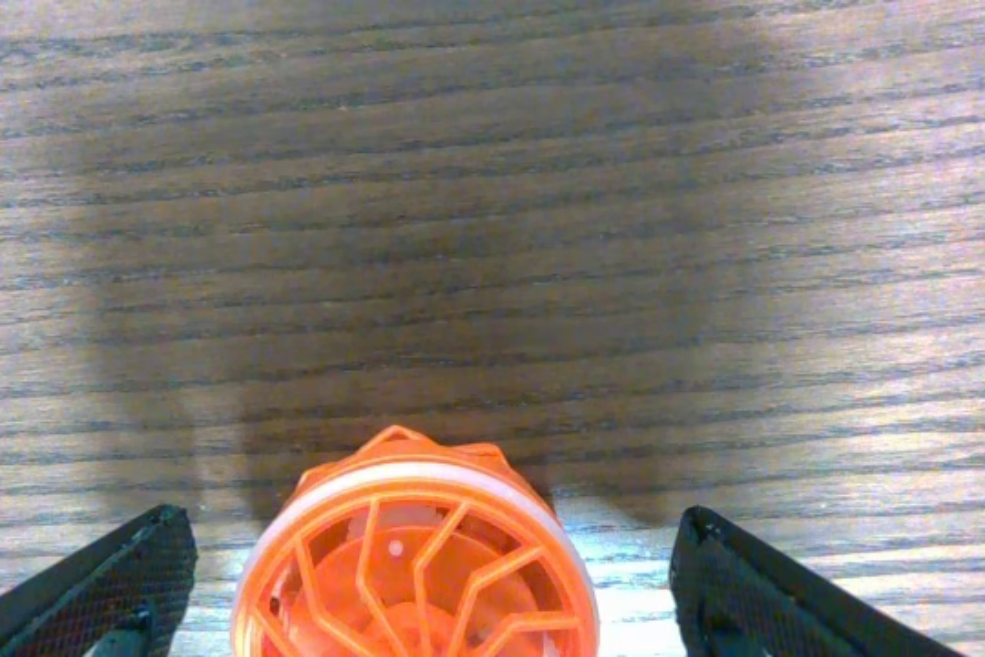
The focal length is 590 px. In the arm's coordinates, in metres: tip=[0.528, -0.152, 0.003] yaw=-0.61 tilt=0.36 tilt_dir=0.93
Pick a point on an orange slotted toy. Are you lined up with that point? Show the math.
Orange slotted toy: pixel (414, 563)
Spot straight below the gripper: (417, 539)
Error right in the picture ≈ 0.000 m
Error up in the picture ≈ 0.005 m (as if seen from straight overhead; perspective puts the point's pixel below the landing spot)
Picture right, in the arm's axes = (cos(yaw), sin(yaw)) = (cos(-0.61), sin(-0.61)) = (0.820, -0.573)
Picture up, in the arm's axes = (-sin(yaw), cos(yaw)) = (0.573, 0.820)
Move = error right × picture right + error up × picture up = 0.000 × (0.820, -0.573) + 0.005 × (0.573, 0.820) = (0.003, 0.004) m
New position = tip + move = (0.528, -0.152) + (0.003, 0.004) = (0.531, -0.148) m
Distance to move = √(0.003² + 0.004²) = 0.005 m
Lined up (within 0.02 m)? 0.005 < 0.02, so yes
